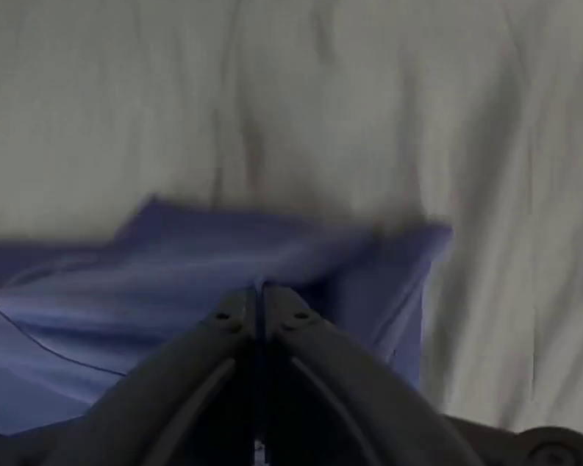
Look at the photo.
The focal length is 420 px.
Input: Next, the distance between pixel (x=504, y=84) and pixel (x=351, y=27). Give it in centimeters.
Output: 12.4 centimetres
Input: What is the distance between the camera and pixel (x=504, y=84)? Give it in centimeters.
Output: 24.9 centimetres
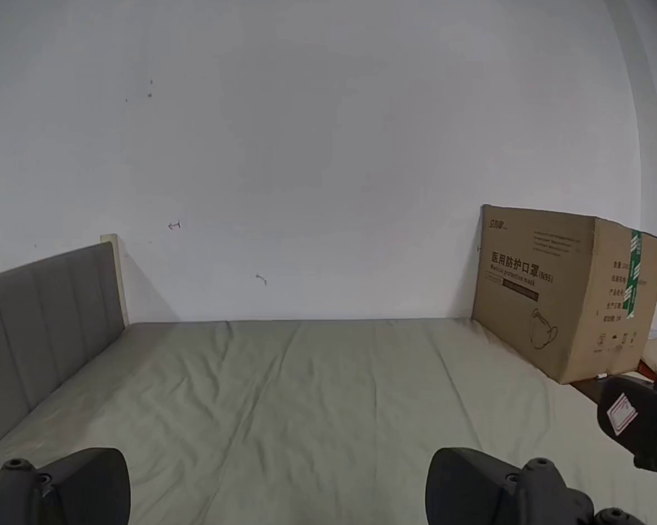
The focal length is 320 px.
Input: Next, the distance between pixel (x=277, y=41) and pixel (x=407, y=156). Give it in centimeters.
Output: 67.5 centimetres
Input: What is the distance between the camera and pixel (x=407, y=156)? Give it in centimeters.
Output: 120.4 centimetres
